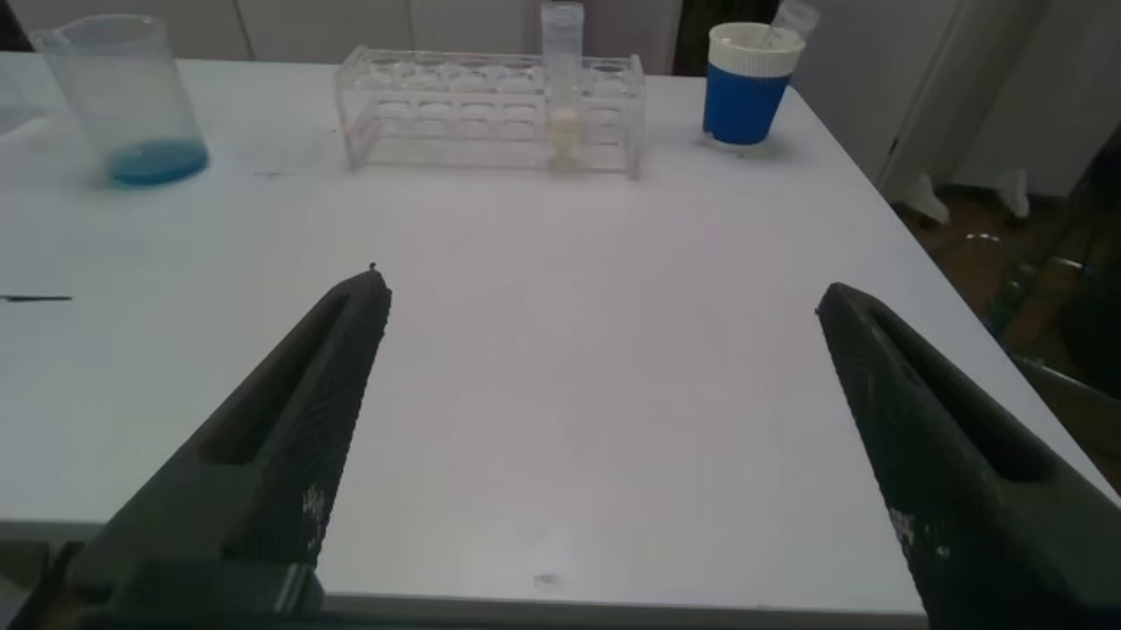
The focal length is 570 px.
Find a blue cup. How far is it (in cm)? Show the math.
Pixel: (754, 51)
Opposite edges: (708, 81), (785, 87)
Apparent size = √((785 − 708)² + (87 − 81)²) = 77 px
Actual size ≈ 6.3 cm
Distance = focal length × actual size / apparent size = 570 × 6.3 / 77 = 46.6 cm
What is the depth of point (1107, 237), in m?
1.507
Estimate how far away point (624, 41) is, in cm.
117.7
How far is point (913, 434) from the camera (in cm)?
8.8
